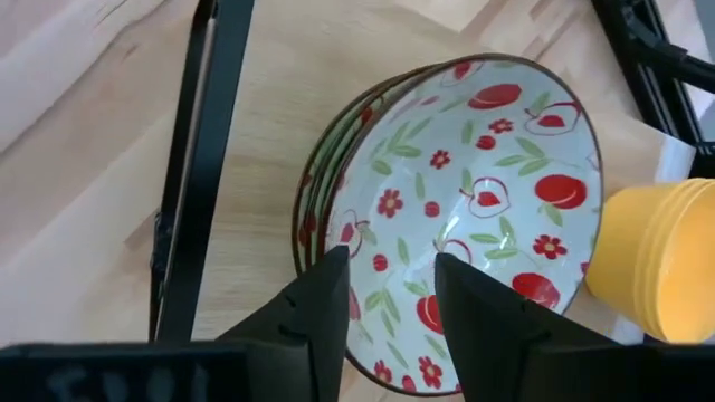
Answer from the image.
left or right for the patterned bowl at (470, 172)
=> For the patterned bowl at (470, 172), it's right.
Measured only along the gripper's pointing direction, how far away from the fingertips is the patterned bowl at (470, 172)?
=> The patterned bowl at (470, 172) is 66 mm ahead.
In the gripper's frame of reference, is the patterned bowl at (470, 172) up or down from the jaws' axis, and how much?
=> Nudge it 12 mm up.
